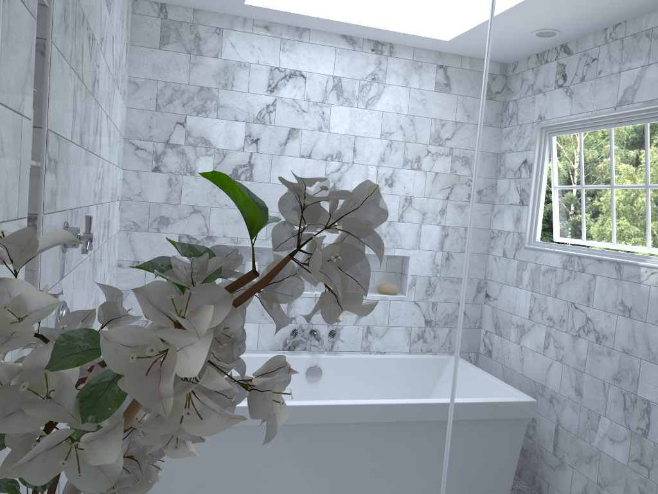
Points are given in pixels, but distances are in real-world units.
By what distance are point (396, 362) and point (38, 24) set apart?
3716mm

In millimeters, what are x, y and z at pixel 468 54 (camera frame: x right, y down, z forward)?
(1402, -1940, 5744)

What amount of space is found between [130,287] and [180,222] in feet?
2.42

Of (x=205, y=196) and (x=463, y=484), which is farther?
(x=205, y=196)

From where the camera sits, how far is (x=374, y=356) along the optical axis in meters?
4.75

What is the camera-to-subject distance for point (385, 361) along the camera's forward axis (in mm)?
4715

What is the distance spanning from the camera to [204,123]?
559 centimetres

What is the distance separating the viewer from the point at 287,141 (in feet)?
18.3

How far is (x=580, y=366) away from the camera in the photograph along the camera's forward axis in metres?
3.96

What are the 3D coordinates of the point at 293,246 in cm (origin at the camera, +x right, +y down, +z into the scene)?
(-3, 0, 44)

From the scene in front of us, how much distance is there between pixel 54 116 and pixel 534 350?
12.9ft

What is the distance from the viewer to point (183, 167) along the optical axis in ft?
18.0

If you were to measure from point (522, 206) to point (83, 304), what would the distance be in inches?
146

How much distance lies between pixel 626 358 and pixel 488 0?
136 inches

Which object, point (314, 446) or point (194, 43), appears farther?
point (194, 43)

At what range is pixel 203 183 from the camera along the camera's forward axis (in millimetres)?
5442

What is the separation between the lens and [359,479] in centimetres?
368

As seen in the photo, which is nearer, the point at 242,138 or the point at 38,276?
the point at 38,276

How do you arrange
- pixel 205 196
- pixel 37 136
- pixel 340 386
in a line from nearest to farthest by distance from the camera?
pixel 37 136
pixel 340 386
pixel 205 196

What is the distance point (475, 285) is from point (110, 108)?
11.6ft

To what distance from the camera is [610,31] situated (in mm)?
5016

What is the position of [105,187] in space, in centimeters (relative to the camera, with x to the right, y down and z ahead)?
(-185, -49, 471)

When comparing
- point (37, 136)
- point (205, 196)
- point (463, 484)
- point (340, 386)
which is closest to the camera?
point (463, 484)
